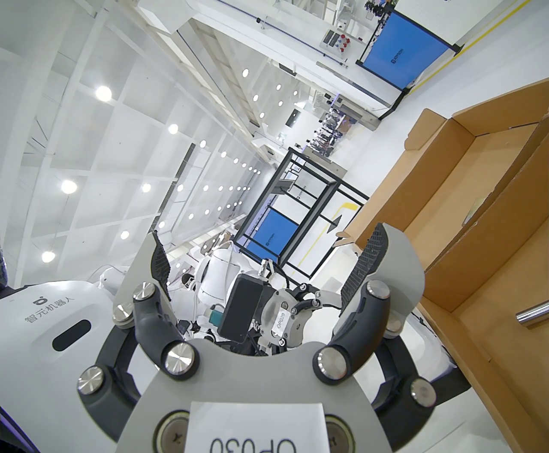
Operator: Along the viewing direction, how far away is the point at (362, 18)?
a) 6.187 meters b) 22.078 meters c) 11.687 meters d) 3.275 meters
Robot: d
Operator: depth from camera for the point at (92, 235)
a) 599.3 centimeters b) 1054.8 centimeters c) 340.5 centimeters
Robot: c
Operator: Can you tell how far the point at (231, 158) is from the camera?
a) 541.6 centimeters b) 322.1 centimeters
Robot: a
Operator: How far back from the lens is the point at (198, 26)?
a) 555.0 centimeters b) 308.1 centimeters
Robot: b
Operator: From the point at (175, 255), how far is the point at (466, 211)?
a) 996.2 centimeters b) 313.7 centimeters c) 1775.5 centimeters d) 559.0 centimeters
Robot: d
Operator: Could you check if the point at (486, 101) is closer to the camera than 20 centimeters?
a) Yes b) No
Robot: b
